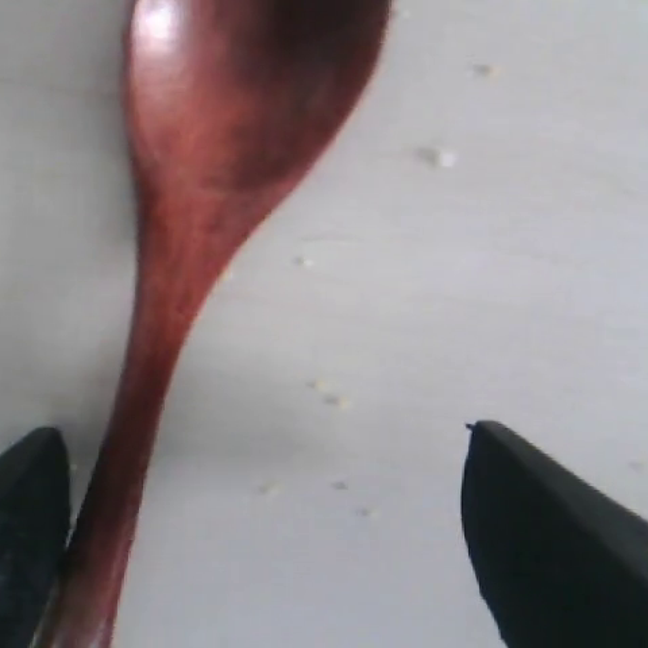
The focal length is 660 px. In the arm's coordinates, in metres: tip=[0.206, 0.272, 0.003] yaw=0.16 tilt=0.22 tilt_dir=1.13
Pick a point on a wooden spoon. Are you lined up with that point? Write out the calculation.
Wooden spoon: pixel (242, 88)
Spot straight below the gripper: (257, 448)
Offset right in the picture ~ -0.005 m
Offset up in the picture ~ 0.068 m
Picture right, in the arm's axes = (cos(yaw), sin(yaw)) = (cos(0.16), sin(0.16)) = (0.987, 0.159)
Picture up, in the arm's axes = (-sin(yaw), cos(yaw)) = (-0.159, 0.987)
Move = offset right * picture right + offset up * picture up = -0.005 * (0.987, 0.159) + 0.068 * (-0.159, 0.987) = (-0.016, 0.066) m
New position = tip + move = (0.206, 0.272) + (-0.016, 0.066) = (0.190, 0.338) m
Distance to move = sqrt((-0.016)**2 + 0.066**2) = 0.068 m
Lined up (within 0.02 m)? 0.068 >= 0.02, so no
